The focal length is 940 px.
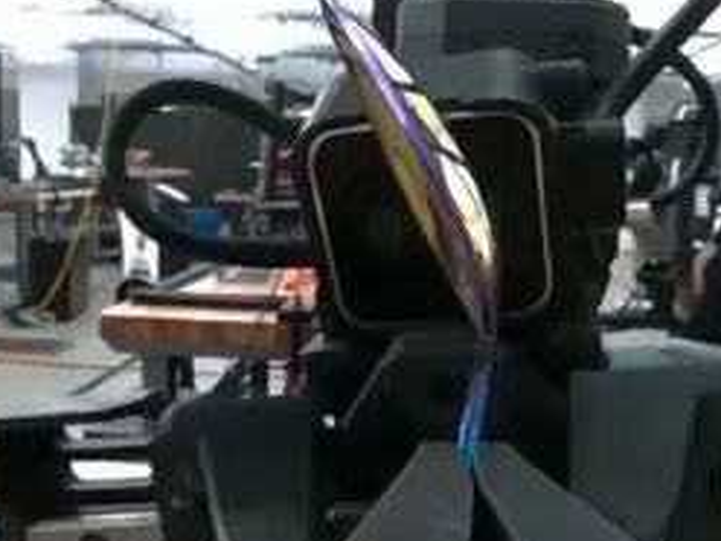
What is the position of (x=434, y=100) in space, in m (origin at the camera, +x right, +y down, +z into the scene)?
(0.014, -0.032, 0.180)

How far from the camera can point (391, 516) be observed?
3.25 inches

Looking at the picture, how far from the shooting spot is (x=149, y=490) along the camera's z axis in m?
0.183

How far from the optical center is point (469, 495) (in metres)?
0.088

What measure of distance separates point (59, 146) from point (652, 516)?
5581mm

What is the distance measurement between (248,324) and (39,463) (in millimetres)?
1458

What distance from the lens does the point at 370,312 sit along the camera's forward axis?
0.183 meters

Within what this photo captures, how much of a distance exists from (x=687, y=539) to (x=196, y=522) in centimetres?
8.2

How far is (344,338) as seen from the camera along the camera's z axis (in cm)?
18.7

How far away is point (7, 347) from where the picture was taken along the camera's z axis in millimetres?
4897

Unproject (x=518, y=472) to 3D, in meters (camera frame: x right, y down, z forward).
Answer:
(0.016, 0.021, 0.094)

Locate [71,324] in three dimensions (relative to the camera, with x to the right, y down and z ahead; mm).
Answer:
(-1625, 308, 5342)

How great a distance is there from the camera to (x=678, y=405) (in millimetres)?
152

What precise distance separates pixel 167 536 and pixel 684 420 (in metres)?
0.091

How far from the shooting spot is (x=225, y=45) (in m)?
5.061

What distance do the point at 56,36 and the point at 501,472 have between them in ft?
18.141

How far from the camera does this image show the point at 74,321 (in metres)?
5.427
